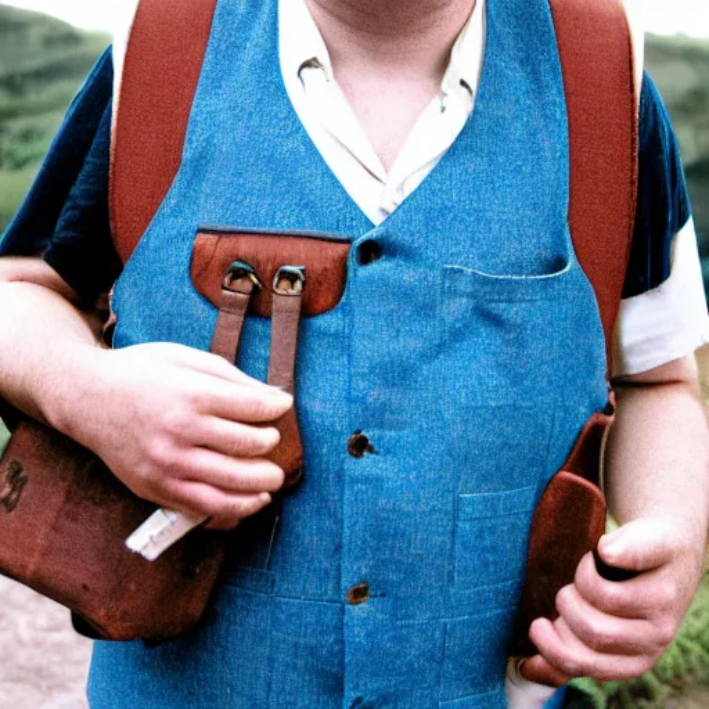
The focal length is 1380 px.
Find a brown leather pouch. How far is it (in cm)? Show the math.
Position in the image: (564, 528)
Edges: (519, 655), (611, 403)
Size in pixels = sqrt((611 - 519)^2 + (655 - 403)^2) = 268 px
Actual size ≈ 19.1 cm
Depth = focal length * actual size / size in pixels = 1380 * 19.1 / 268 = 98.4 cm
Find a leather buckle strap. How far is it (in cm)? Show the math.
Position in the image: (280, 346)
Edges: (247, 263), (297, 482)
Size in pixels = sqrt((297 - 247)^2 + (482 - 263)^2) = 225 px
Actual size ≈ 15.1 cm
Depth = focal length * actual size / size in pixels = 1380 * 15.1 / 225 = 92.6 cm
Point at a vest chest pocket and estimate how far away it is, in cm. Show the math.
Position in the image: (501, 334)
Edges: (463, 406), (568, 262)
Size in pixels = sqrt((568 - 463)^2 + (406 - 262)^2) = 178 px
Actual size ≈ 12.3 cm
Depth = focal length * actual size / size in pixels = 1380 * 12.3 / 178 = 95.4 cm
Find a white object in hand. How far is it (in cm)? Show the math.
Position in the image: (161, 532)
Edges: (129, 549), (205, 517)
Size in pixels = sqrt((205 - 129)^2 + (549 - 517)^2) = 82 px
Actual size ≈ 5.4 cm
Depth = focal length * actual size / size in pixels = 1380 * 5.4 / 82 = 90.9 cm
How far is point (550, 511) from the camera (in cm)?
98.0
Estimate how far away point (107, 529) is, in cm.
93.5
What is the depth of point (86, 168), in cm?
100.0
